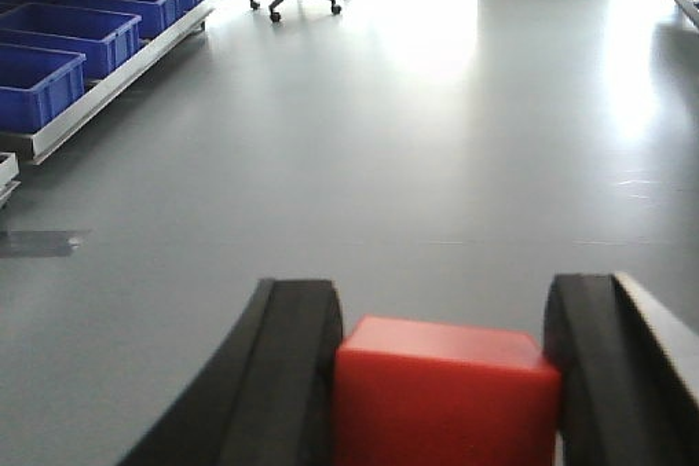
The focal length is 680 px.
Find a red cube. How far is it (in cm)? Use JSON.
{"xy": [442, 406], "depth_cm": 9.7}
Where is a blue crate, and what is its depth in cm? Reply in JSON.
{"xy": [37, 70], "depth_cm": 243.8}
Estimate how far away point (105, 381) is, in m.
1.512
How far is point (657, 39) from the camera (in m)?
3.242
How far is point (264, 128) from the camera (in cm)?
265.9
